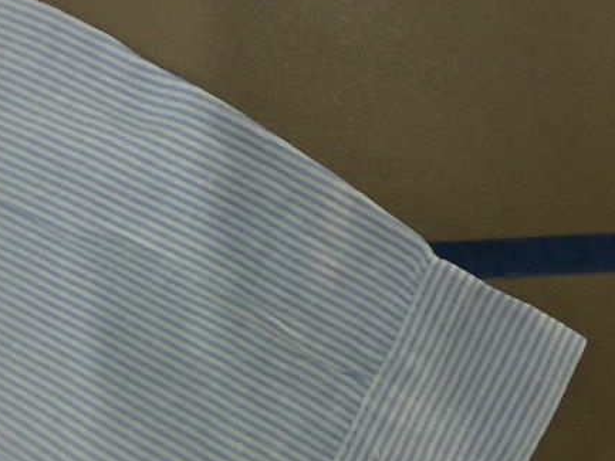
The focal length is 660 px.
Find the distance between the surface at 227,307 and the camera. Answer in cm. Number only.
17.1
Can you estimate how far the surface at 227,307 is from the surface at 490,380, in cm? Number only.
7.0
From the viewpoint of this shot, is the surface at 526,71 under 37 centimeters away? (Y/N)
Y
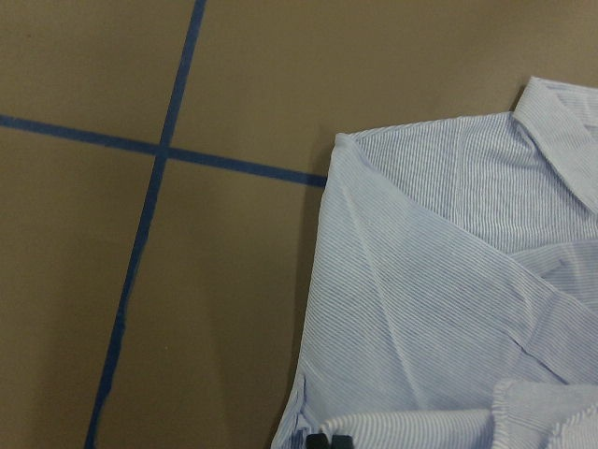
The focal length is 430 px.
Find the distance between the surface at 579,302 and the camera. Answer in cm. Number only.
34.7
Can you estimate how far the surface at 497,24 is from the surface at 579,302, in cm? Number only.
25.1
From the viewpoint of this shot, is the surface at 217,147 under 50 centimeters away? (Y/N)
Y
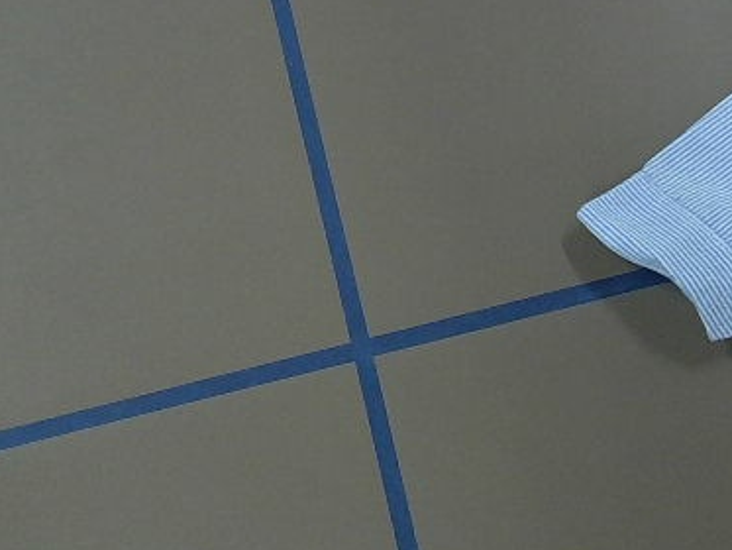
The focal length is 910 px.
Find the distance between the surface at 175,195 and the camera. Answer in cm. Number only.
50.0
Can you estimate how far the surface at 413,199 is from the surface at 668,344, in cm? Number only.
15.1
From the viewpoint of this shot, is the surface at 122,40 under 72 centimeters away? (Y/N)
Y
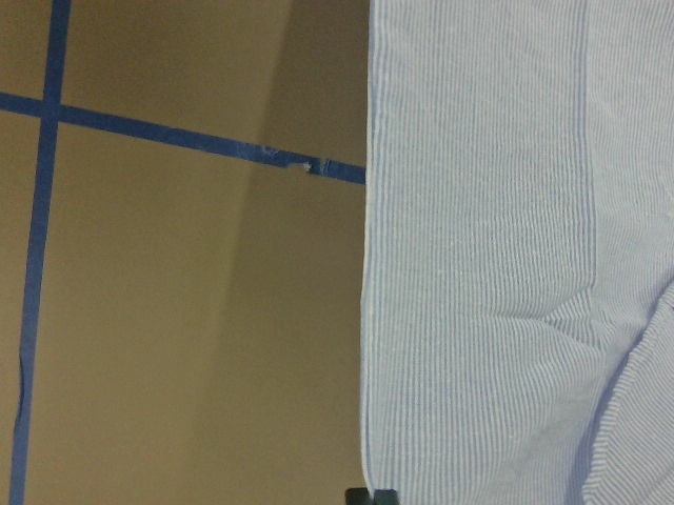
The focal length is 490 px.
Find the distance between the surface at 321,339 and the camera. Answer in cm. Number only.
30.3
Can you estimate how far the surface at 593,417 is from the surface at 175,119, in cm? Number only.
28.5
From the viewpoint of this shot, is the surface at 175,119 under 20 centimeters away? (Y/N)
N
